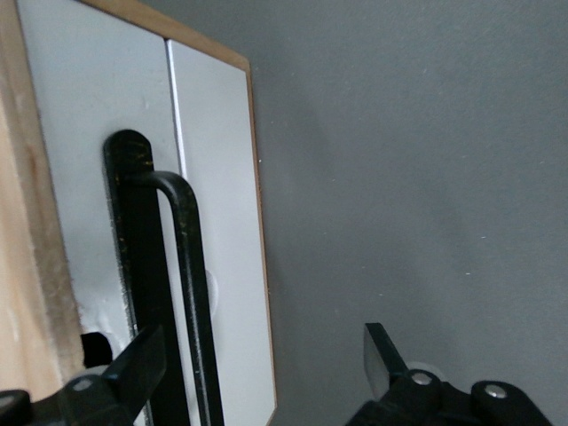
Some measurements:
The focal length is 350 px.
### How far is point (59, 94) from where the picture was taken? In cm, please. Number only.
13.5

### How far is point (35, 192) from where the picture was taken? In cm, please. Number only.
12.7

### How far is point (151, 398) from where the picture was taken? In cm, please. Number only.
18.2

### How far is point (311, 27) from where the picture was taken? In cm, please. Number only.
27.8

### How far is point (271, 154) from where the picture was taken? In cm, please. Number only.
31.1

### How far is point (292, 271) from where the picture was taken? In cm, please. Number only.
32.7

